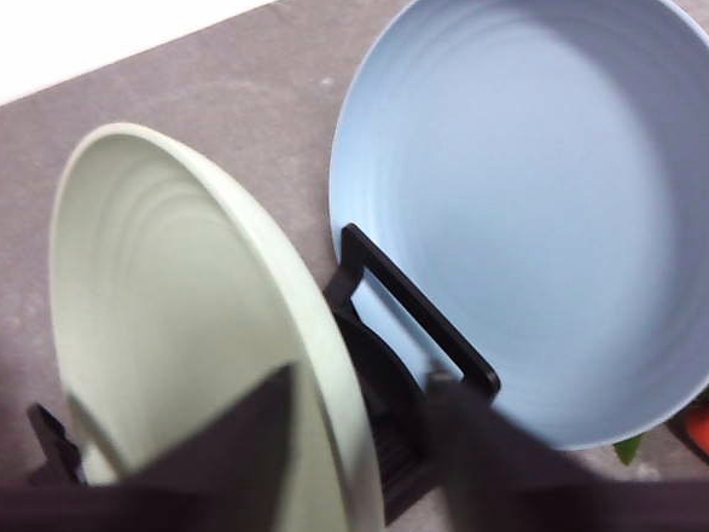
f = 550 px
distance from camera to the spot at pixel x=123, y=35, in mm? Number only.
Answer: 477
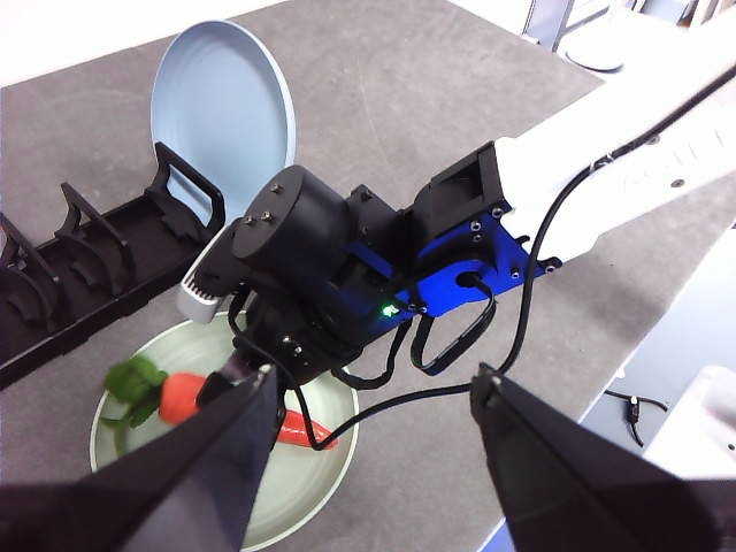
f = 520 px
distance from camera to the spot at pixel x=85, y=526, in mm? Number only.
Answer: 59
